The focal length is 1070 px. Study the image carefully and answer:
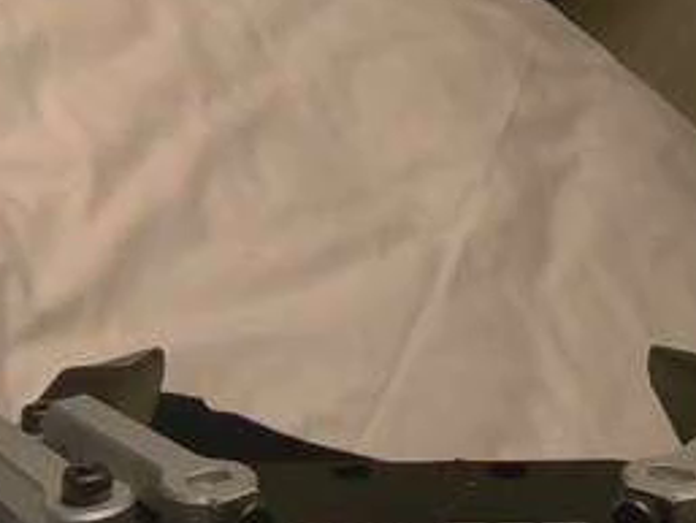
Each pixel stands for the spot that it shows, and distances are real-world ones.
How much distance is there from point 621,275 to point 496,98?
23.5 centimetres

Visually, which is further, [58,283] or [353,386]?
[353,386]

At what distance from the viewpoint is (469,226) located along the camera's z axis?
85.8 centimetres

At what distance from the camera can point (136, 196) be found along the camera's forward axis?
0.627 meters

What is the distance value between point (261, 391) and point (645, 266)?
57.7 cm

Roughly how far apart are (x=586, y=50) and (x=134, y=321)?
3.782ft

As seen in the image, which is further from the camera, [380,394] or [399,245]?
[399,245]

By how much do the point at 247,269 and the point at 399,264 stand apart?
14.3 centimetres

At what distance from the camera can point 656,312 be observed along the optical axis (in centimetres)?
98.3

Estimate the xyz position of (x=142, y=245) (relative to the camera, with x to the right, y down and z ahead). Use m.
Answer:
(-0.114, -0.010, 0.600)

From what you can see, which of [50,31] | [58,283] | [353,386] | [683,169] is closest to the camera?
[58,283]

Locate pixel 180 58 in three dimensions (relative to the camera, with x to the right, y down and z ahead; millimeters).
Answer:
(-123, -150, 776)

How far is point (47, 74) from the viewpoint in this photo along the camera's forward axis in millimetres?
659

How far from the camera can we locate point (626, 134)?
4.374 ft

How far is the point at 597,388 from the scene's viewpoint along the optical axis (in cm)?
81.2

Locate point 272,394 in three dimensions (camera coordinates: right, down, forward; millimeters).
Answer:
(-40, 69, 580)

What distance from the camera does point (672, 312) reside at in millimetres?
1005

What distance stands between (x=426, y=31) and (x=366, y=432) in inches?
25.01

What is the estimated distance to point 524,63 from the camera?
1.256 metres

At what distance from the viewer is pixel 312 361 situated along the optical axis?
24.40 inches

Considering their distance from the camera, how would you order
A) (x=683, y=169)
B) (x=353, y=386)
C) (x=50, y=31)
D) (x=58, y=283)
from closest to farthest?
(x=58, y=283), (x=353, y=386), (x=50, y=31), (x=683, y=169)

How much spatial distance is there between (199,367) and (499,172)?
48.4 cm
